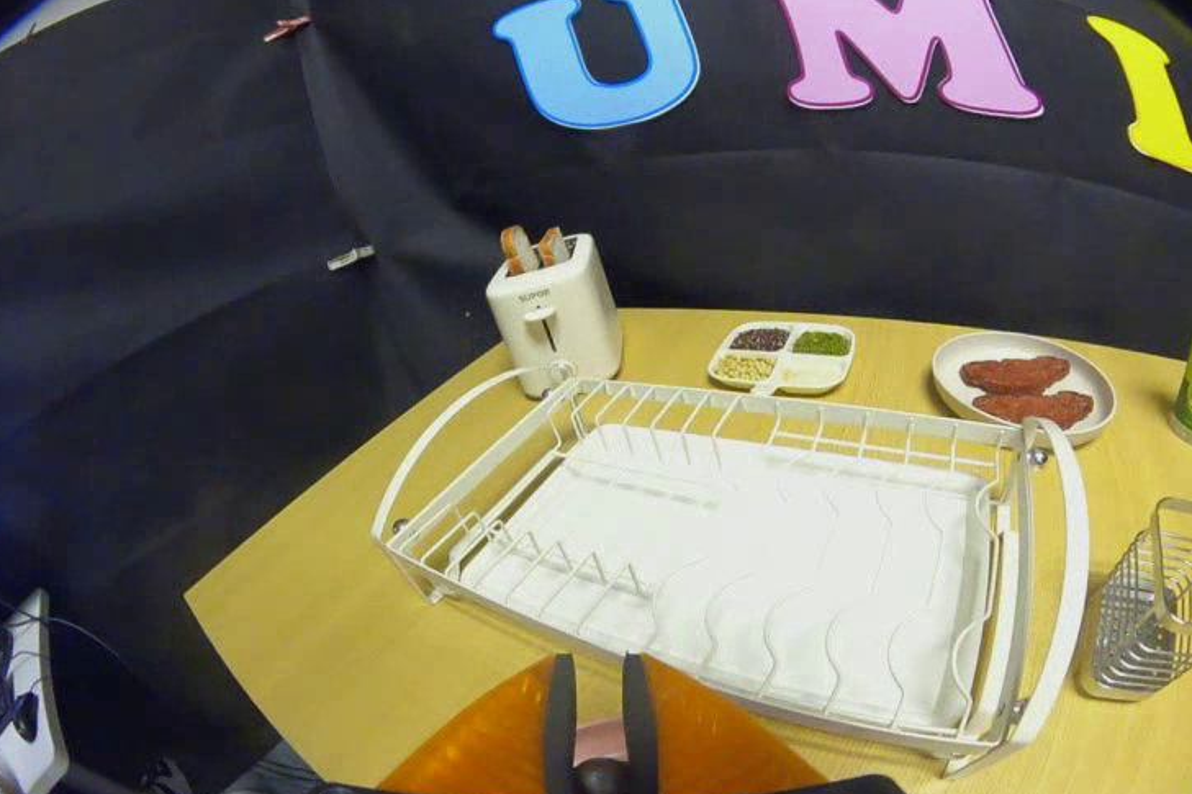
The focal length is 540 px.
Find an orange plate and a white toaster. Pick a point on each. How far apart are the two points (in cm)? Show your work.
Orange plate: at (460, 757), depth ~ 8.5 cm
White toaster: at (555, 308), depth ~ 52.7 cm
Offset across the image ~ 23.2 cm
Depth offset = 52.7 - 8.5 = 44.2 cm
Straight-line distance = sqrt(offset across the image**2 + depth offset**2) = sqrt(23.2**2 + 44.2**2) = 49.9 cm
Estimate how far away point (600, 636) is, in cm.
32.0
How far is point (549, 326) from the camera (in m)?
0.539
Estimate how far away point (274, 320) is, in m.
0.784
